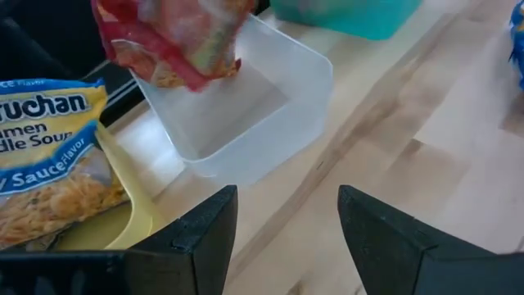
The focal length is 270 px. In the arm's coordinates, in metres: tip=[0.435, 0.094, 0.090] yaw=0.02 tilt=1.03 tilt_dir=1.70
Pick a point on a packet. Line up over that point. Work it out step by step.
Packet: at (49, 156)
Spot straight below the gripper: (303, 261)
Gap right in the image ≈ -0.180 m
Gap up in the image ≈ 0.066 m
Image right, in the arm's axes = (cos(yaw), sin(yaw)) = (cos(0.02), sin(0.02)) = (1.000, 0.020)
Image up, in the arm's axes = (-sin(yaw), cos(yaw)) = (-0.020, 1.000)
Move = gap right × image right + gap up × image up = -0.180 × (1.000, 0.020) + 0.066 × (-0.020, 1.000) = (-0.181, 0.062) m
Goal = tip + move = (0.435, 0.094) + (-0.181, 0.062) = (0.254, 0.156) m
Length of the move = √((-0.181)² + 0.062²) = 0.191 m
Lined up to begin with (within 0.02 m)? 0.191 ≥ 0.02, so no
